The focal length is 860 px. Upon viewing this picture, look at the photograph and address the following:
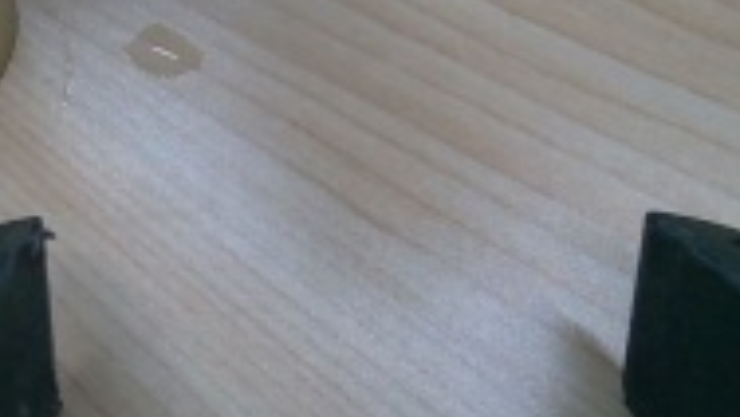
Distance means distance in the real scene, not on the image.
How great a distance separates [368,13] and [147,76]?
36 millimetres

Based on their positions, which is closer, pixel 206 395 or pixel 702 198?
pixel 206 395

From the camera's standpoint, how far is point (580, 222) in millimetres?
120

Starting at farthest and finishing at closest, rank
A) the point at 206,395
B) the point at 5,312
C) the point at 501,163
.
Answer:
the point at 501,163
the point at 206,395
the point at 5,312

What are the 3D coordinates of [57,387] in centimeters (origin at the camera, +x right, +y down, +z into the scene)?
(-3.7, 2.1, 9.9)

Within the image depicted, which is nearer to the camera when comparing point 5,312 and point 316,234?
point 5,312

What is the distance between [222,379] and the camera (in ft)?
0.339

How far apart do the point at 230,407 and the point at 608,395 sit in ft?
0.151

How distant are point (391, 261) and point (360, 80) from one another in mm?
30

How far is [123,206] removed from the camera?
0.114m

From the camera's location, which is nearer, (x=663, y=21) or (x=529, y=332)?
(x=529, y=332)

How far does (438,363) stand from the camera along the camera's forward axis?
10.8 centimetres

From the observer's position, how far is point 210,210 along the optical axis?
0.115m

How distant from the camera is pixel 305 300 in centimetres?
11.0

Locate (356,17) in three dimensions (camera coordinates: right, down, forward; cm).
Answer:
(-0.2, -3.0, 13.4)

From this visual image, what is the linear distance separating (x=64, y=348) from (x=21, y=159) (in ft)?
0.097

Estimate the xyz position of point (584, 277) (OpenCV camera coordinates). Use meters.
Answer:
(0.028, 0.009, 0.116)

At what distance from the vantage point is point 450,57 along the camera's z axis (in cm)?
13.2

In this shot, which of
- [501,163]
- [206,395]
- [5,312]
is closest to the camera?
[5,312]

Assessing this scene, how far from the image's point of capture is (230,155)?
120 mm

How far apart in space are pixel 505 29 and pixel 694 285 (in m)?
0.064

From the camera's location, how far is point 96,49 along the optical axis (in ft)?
0.416
